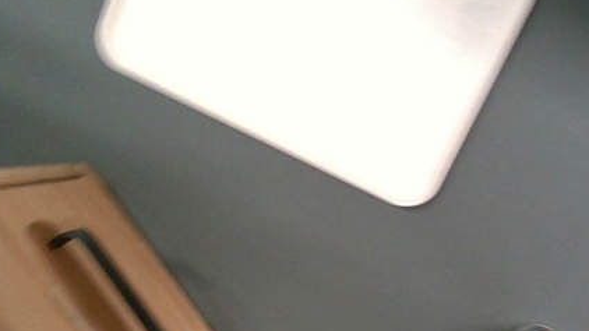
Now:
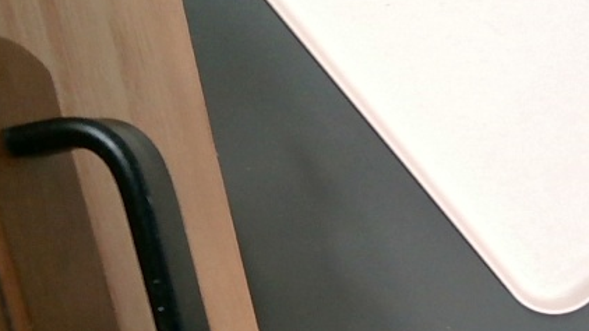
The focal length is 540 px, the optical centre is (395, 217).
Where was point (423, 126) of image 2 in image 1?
[290, 125]
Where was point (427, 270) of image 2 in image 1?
[336, 214]
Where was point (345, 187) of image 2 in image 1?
[261, 185]
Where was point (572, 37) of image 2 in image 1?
[352, 30]
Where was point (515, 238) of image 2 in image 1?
[379, 167]
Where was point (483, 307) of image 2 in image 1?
[382, 221]
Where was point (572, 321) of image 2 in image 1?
[441, 204]
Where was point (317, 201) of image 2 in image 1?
[248, 202]
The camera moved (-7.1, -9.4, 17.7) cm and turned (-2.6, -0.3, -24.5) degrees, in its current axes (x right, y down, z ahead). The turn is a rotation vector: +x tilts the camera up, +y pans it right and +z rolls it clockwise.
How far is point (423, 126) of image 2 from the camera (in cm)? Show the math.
Same point in image 1: (290, 125)
Lens distortion: small
Corrected for the turn = (290, 125) rotated by (2.6, 0.3, 24.5) degrees = (345, 65)
Shift in x = 345 - 423 = -78 px
Pixels from centre = 345 - 395 = -50 px
Depth = (focal length * move right - pixels from centre * move ahead) / shift = (540 * (-7.1) - (-50) * 17.7) / (-78) = (-3834 - (-885)) / (-78) = -2949 / (-78) = 37.8 cm
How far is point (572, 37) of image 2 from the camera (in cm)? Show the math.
Same point in image 1: (352, 30)
Lens distortion: small
Corrected for the turn = (352, 30) rotated by (2.6, 0.3, 24.5) degrees = (442, 2)
Shift in x = 442 - 572 = -130 px
Pixels from centre = 442 - 395 = 47 px
Depth = (focal length * move right - pixels from centre * move ahead) / shift = (540 * (-7.1) - 47 * 17.7) / (-130) = (-3834 - 831.9) / (-130) = -4665.9 / (-130) = 35.9 cm
